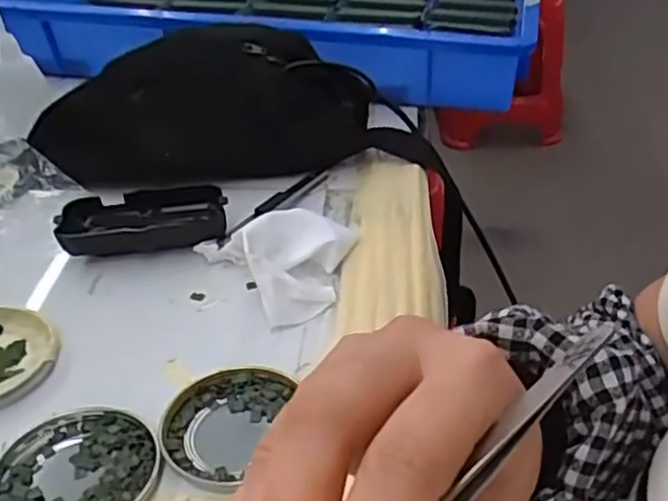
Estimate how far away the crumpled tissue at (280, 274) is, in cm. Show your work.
Edge pixels: (194, 249), (357, 232)
True size: about 11.0 cm
Size in pixels = sqrt((357 - 194)^2 + (249 - 232)^2) = 164 px
Focal length: about 680 px
Depth = focal length * true size / size in pixels = 680 * 11.0 / 164 = 45.6 cm
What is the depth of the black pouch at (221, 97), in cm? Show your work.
Edge pixels: (38, 116), (372, 94)
True size: about 26.6 cm
Size in pixels = sqrt((372 - 38)^2 + (116 - 94)^2) = 335 px
Depth = focal length * true size / size in pixels = 680 * 26.6 / 335 = 54.0 cm
